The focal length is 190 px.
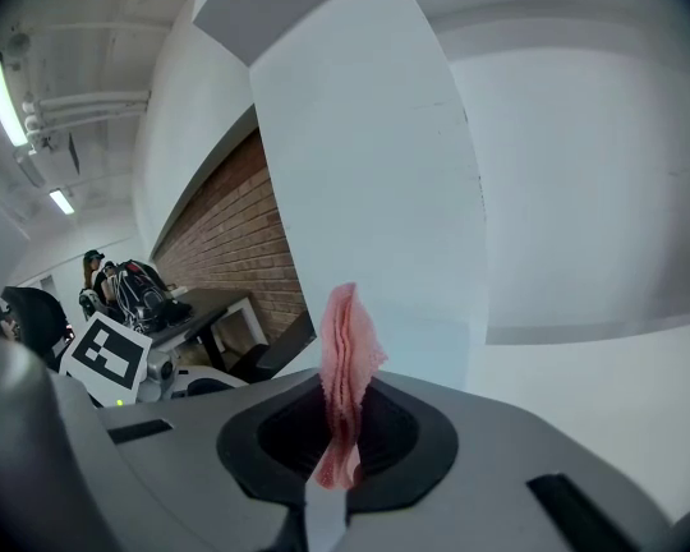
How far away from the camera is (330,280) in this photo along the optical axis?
0.423 m

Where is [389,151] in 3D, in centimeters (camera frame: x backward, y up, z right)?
(-25.8, 19.0, 6.6)

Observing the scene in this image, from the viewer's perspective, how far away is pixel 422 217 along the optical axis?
0.270 m

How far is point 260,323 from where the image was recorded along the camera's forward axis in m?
1.141

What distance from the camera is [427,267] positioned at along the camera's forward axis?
293 mm

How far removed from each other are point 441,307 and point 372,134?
304 mm

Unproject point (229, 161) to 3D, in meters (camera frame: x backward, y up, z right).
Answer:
(-0.764, 0.541, -0.557)

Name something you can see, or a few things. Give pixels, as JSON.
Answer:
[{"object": "pink cloth", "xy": [350, 353]}]

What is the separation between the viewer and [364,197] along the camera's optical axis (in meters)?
0.309

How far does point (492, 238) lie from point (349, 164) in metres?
0.352

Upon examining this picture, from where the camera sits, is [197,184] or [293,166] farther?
[197,184]

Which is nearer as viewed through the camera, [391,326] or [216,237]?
[391,326]

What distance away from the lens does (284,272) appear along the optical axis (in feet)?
2.691

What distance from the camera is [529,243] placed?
1.066ft

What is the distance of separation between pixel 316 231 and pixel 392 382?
35.0 centimetres

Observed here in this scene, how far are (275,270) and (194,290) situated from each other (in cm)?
122.0

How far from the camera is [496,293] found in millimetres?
403

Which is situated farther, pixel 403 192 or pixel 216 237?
pixel 216 237
